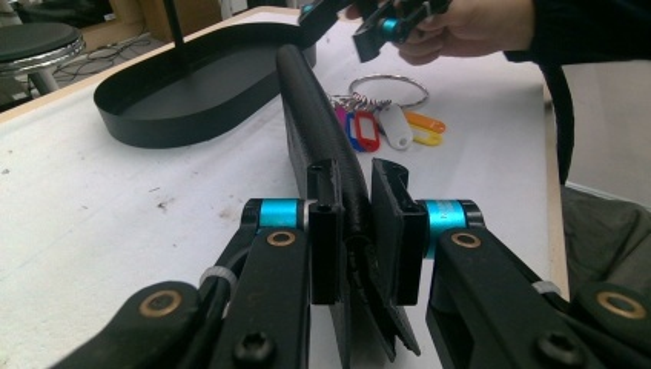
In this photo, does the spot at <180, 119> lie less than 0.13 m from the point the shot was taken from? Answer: Nope.
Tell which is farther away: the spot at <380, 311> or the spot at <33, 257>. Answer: The spot at <33, 257>.
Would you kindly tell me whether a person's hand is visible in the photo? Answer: Yes, a person's hand is visible near the top of the photo.
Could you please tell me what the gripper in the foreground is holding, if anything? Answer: A black leather wallet
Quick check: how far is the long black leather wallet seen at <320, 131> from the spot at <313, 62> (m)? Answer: 0.306 m.
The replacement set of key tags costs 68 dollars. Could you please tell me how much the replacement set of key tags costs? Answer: 68 dollars
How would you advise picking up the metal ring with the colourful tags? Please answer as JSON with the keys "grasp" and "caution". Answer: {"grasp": "Pinch the metal ring from above and lift slowly", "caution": "Let the tags hang freely so they do not snag"}
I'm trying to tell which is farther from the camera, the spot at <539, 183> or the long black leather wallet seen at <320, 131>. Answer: The spot at <539, 183>.
